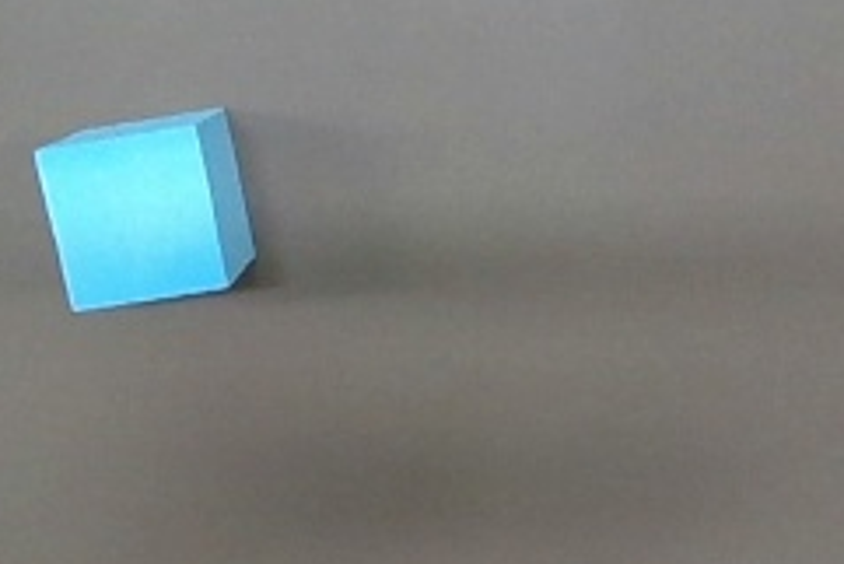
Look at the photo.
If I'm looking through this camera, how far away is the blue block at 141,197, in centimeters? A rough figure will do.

around 49cm

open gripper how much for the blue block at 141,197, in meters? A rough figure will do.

around 0.07m

